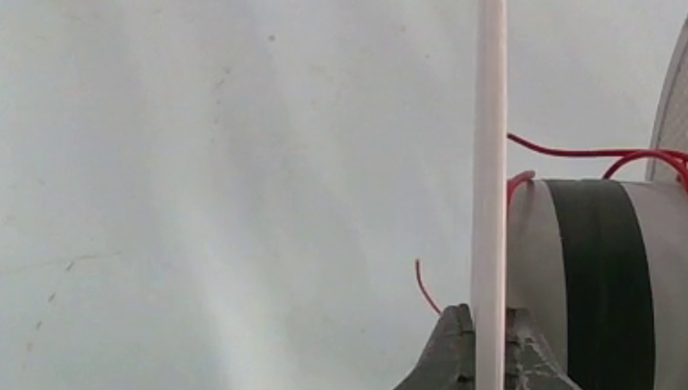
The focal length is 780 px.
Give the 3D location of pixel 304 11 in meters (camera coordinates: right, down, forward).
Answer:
(-0.025, -0.133, 0.587)

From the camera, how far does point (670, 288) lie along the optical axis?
0.491ft

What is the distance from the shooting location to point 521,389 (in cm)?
9.7

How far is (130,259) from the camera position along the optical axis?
44.6 centimetres

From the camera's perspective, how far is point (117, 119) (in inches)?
19.15

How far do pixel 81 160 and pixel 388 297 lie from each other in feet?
0.629

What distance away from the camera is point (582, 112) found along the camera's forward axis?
0.656 m

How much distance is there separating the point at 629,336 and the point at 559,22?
608 millimetres

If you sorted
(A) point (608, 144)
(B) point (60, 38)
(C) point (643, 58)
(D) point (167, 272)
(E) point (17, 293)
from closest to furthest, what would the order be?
(E) point (17, 293), (D) point (167, 272), (B) point (60, 38), (A) point (608, 144), (C) point (643, 58)

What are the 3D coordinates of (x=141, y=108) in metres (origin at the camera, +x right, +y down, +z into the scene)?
(-0.117, -0.051, 0.495)

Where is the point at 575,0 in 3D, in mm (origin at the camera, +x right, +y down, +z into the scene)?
(226, -190, 735)

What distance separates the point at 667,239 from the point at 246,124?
1.268 feet

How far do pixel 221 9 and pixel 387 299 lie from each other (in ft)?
0.752

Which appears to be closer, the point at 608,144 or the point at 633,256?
the point at 633,256

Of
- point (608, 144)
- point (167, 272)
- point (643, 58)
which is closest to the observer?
point (167, 272)

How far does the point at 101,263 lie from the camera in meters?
0.439

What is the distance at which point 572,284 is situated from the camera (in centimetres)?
15.2

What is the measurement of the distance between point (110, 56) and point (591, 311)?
0.416m

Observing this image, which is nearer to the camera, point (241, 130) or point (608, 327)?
point (608, 327)

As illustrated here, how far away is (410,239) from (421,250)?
10 mm

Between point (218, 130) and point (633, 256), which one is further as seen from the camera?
point (218, 130)

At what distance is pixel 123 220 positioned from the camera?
0.456 meters

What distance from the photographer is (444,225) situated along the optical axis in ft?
1.763
